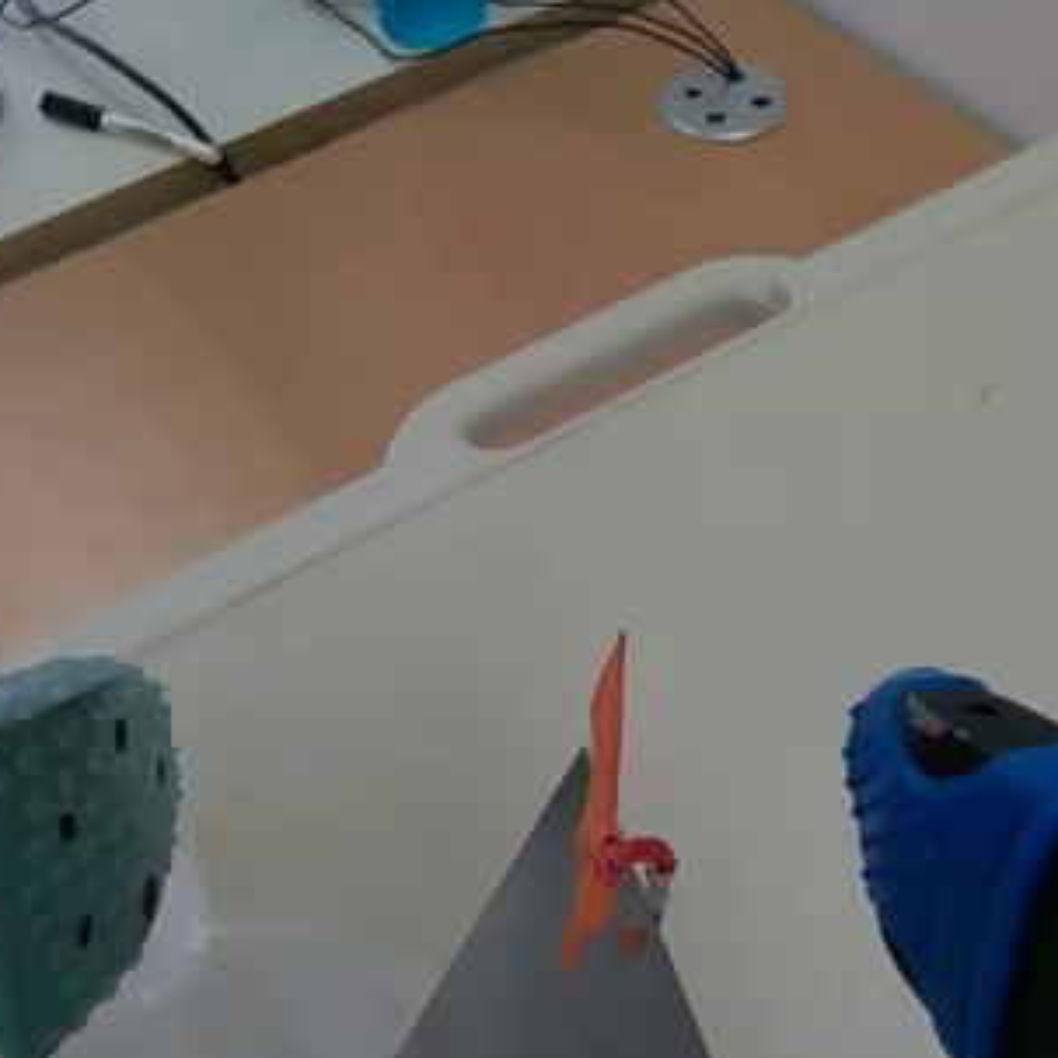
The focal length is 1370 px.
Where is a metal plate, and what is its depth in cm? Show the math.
Pixel: (707, 106)
Endpoints: (665, 104), (787, 104)
Span in the image = 787 - 665 = 122 px
Actual span ≈ 7.2 cm
Distance from the camera = focal length × actual span / span in the image = 1370 × 7.2 / 122 = 80.9 cm
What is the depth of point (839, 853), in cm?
28.8
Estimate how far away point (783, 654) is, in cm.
31.7
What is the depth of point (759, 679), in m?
0.313
